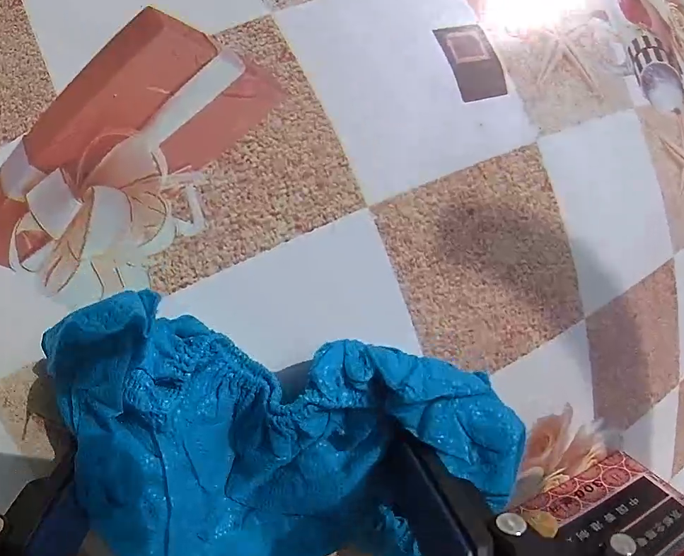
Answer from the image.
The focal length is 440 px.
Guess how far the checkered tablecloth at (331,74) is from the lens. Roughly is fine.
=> 4 inches
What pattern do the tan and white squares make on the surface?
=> A checkered pattern
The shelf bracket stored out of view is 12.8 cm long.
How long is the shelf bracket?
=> 12.8 cm
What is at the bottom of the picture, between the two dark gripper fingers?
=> It is a crumpled piece of blue fabric with gathered, elastic-looking edges.
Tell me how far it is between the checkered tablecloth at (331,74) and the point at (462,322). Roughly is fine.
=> 3 inches
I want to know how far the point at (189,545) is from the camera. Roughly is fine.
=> 3 inches
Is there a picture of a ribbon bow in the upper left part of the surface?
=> Yes, a pale ribbon bow is pictured there on a reddish gift box.
